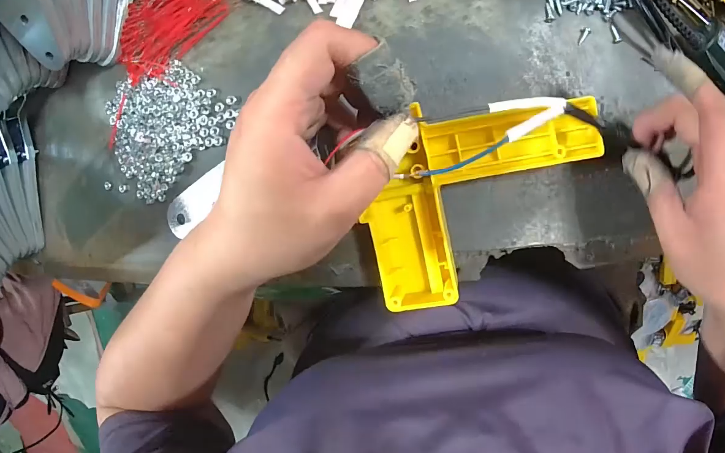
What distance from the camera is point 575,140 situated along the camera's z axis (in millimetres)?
183

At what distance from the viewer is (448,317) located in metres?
0.274

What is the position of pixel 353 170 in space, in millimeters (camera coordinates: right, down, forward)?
(-4, -22, 149)

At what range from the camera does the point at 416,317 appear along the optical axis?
28.4cm

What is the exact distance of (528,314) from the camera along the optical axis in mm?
257

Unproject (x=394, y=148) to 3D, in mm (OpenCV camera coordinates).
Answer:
(13, -32, 153)

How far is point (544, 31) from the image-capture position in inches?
7.88

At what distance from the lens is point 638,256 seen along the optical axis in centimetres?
21.9

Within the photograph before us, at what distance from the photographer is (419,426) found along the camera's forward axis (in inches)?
6.66

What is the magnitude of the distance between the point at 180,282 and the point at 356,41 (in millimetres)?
147

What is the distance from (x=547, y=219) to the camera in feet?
0.734

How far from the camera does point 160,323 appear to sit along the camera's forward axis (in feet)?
0.637

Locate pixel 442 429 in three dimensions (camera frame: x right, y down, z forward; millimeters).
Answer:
(38, 102, 165)
